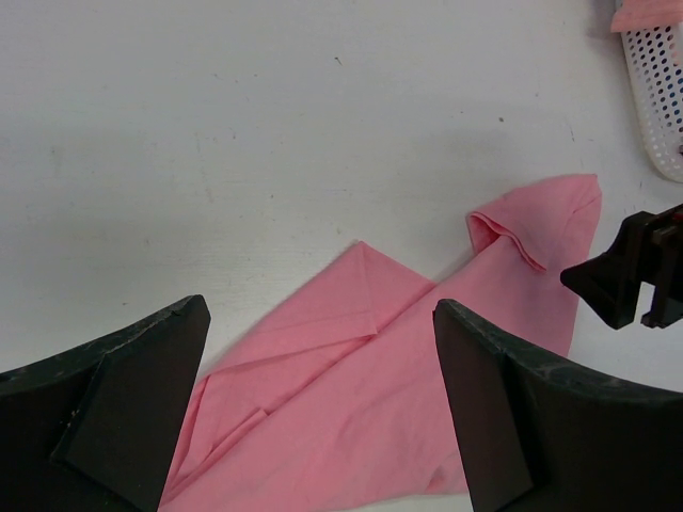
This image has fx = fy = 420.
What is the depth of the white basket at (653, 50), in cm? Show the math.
Real size ≈ 16.3 cm
Edge pixels: (652, 30), (652, 160)
Size in the image = 160 − 30 = 130 px
Depth = focal length × real size / size in the image = 420 × 16.3 / 130 = 52.7 cm
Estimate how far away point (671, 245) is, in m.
0.294
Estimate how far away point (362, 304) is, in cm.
38.7
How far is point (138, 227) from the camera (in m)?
0.336
